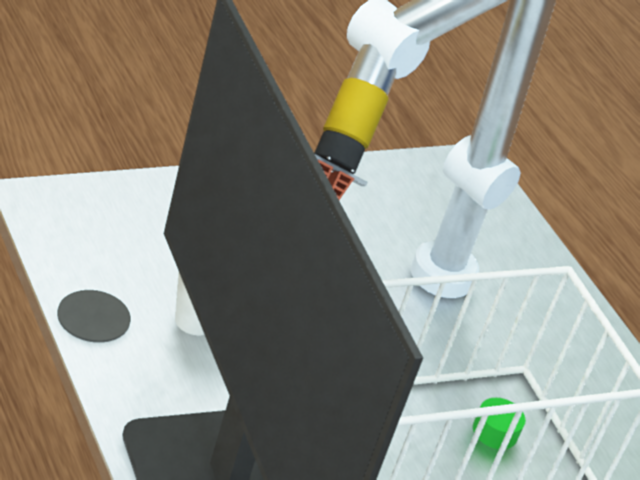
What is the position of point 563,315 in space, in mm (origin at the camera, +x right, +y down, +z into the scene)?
(346, 107, 2261)

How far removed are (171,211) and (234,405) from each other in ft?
0.94

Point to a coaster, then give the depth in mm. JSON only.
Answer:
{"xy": [93, 316], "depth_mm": 2024}

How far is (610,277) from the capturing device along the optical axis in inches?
148.65

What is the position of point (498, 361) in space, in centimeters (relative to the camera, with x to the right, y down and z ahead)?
(23.6, 16.1, 210.9)

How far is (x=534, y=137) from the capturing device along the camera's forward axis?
4.17 metres

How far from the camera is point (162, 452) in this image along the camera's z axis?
1867mm

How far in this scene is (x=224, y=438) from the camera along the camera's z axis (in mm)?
1823

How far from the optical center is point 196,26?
4189 mm

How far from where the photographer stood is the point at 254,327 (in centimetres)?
169.4

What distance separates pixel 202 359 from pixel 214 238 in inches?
10.72

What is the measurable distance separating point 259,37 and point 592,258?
1079mm

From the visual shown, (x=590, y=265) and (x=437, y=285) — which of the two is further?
(x=590, y=265)

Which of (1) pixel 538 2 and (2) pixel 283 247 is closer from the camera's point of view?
(2) pixel 283 247

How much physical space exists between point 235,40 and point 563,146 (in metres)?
2.57

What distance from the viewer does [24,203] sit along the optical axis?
2.17 meters

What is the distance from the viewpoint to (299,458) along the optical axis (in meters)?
1.60

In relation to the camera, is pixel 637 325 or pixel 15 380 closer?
pixel 15 380
